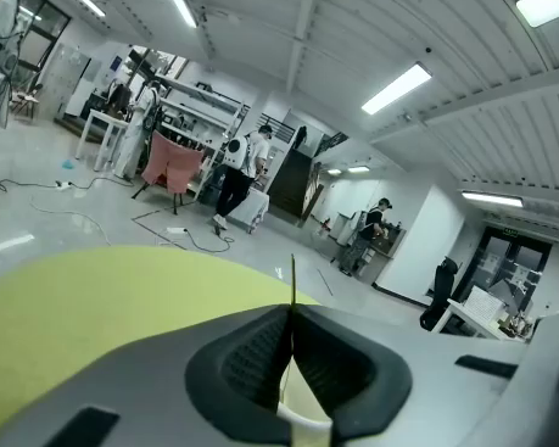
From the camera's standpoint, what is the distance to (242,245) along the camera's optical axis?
2.473m

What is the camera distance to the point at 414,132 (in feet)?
8.849

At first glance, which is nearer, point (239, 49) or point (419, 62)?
point (419, 62)

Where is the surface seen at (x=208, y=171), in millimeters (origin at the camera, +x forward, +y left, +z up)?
(3196, 1296, 948)

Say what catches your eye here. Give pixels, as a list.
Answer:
- cup (303, 406)
- spoon handle (294, 277)

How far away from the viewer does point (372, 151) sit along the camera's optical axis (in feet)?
13.166

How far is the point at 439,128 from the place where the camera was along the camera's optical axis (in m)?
2.189

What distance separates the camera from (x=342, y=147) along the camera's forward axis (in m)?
4.341

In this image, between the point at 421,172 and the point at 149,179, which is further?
the point at 421,172

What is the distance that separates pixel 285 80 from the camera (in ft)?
11.068

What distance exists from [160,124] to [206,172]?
1.125 meters

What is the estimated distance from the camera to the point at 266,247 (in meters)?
2.847

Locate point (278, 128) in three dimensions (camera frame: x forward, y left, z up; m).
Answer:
(4.611, 0.051, 2.557)

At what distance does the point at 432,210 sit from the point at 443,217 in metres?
0.435

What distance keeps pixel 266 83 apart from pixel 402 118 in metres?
2.874

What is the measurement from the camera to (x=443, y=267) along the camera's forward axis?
1.683 meters

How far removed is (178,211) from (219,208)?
24.04 inches

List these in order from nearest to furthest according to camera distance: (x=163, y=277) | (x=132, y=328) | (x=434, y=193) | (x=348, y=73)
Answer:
1. (x=132, y=328)
2. (x=163, y=277)
3. (x=348, y=73)
4. (x=434, y=193)
